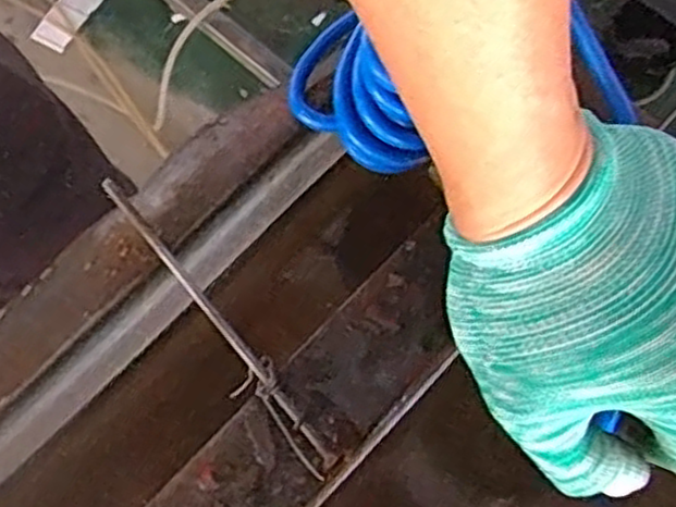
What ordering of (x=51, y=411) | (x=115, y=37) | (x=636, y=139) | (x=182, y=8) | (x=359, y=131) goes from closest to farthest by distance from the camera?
1. (x=636, y=139)
2. (x=359, y=131)
3. (x=51, y=411)
4. (x=182, y=8)
5. (x=115, y=37)

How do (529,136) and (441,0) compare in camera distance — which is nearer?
(441,0)

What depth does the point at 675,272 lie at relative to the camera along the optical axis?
26.0 cm

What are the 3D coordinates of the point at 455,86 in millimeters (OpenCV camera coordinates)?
(31, -44, 210)

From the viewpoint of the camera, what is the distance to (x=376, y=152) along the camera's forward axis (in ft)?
1.10

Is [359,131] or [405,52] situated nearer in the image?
[405,52]

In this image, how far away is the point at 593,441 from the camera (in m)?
0.28

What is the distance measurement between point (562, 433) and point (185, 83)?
1.08m

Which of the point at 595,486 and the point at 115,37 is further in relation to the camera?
the point at 115,37

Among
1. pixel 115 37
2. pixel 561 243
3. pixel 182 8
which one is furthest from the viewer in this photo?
pixel 115 37

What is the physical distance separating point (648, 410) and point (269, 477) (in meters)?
0.14

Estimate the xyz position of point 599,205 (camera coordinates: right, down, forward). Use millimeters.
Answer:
(84, -16, 260)

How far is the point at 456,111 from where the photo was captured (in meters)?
0.22

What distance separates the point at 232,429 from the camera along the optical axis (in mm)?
324

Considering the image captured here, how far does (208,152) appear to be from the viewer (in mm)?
368

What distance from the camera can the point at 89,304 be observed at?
0.34 meters

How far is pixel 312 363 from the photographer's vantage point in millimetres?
337

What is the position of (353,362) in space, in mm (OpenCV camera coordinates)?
(6, 46, 337)

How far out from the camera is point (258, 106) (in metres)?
0.38

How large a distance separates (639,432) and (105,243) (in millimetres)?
233

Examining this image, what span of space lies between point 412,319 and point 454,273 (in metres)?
0.06

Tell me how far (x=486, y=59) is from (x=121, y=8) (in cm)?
129.2

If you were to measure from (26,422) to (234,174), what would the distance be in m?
0.14
